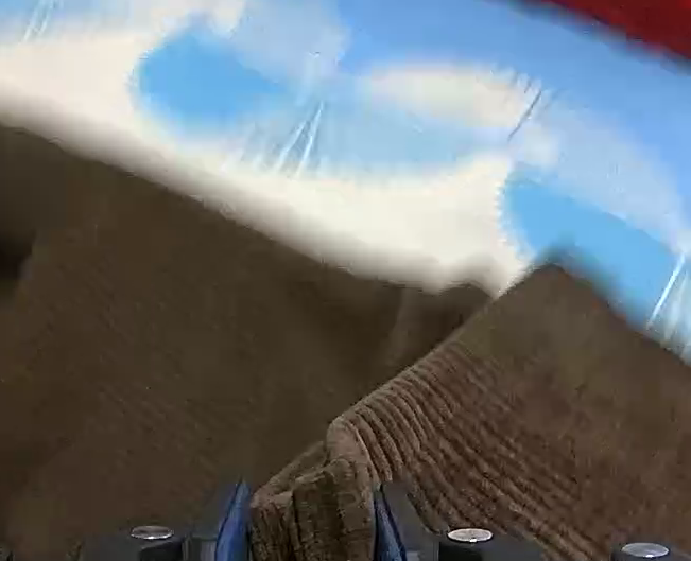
I'm checking: point (287, 422) further than 76 cm from the camera?
a. No
b. Yes
Answer: a.
From where the camera is, is point (687, 335) the more distant one compared to point (82, 391)?
a. Yes
b. No
Answer: a.
Hey, which is nearer the camera, point (226, 371) or point (482, 229)?
a. point (482, 229)
b. point (226, 371)
Answer: b.
How much extra depth does point (382, 85) have over point (90, 307)?
a. 17.6 cm
b. 9.8 cm
c. 31.5 cm
Answer: c.
distance point (687, 335) and point (226, 371)
a. 14.6 cm
b. 27.6 cm
Answer: b.
